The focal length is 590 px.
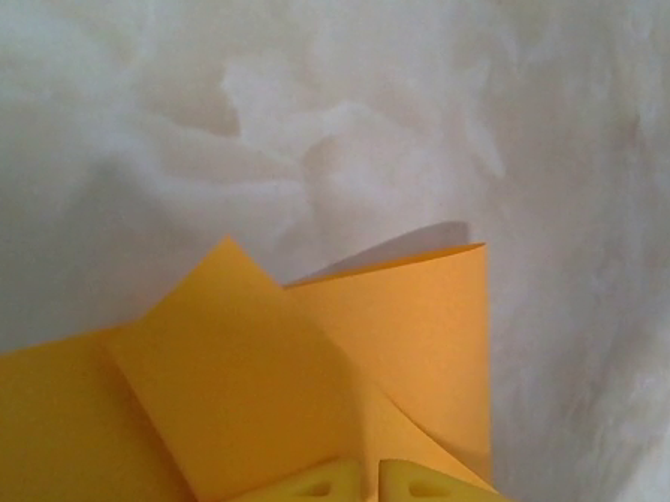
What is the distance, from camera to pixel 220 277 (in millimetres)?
80

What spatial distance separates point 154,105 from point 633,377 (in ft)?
0.59

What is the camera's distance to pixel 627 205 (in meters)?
0.18

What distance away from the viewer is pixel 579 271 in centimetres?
16.0

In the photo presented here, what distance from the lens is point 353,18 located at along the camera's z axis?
0.10 metres

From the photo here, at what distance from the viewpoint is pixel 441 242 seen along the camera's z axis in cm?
11.6

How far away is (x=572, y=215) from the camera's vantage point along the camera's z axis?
15.5 centimetres

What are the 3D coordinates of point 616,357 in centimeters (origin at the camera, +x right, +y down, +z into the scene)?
(9.0, 3.4, 18.2)

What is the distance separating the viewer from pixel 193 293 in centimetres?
7.7

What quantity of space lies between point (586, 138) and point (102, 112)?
132 millimetres

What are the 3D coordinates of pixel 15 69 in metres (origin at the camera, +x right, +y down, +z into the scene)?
(-0.034, -0.019, 0.064)

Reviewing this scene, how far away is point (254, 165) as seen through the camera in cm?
8.5

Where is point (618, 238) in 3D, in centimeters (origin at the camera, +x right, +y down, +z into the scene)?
(8.8, -0.4, 17.8)

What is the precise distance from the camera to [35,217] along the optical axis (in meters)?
0.07

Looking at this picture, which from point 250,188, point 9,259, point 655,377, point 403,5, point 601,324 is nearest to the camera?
point 9,259

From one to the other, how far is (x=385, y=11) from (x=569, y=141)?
0.07 metres

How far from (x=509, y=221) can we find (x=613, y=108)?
6.8 centimetres

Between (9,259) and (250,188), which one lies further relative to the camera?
(250,188)

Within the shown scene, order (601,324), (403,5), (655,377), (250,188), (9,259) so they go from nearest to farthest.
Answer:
(9,259)
(250,188)
(403,5)
(601,324)
(655,377)

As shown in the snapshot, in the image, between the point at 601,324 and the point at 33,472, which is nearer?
the point at 33,472

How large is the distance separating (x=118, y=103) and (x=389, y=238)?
5.1cm

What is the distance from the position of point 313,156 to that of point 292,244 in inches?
0.56

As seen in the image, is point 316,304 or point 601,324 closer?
point 316,304
